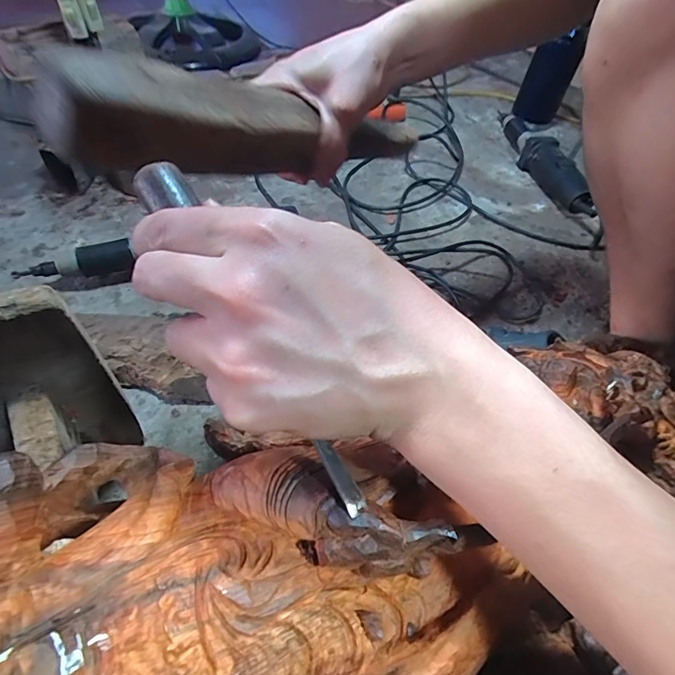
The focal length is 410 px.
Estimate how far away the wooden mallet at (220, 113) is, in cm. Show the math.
Edges: (32, 103), (417, 141)
Actual size ≈ 28.7 cm
Apparent size = √((417 − 32)² + (141 − 103)²) = 387 px
Distance from the camera = focal length × actual size / apparent size = 410 × 28.7 / 387 = 30.4 cm
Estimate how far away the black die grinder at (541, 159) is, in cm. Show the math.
Edges: (499, 114), (597, 215)
Actual size ≈ 29.7 cm
Apparent size = √((597 − 499)² + (215 − 114)²) = 141 px
Distance from the camera = focal length × actual size / apparent size = 410 × 29.7 / 141 = 86.4 cm
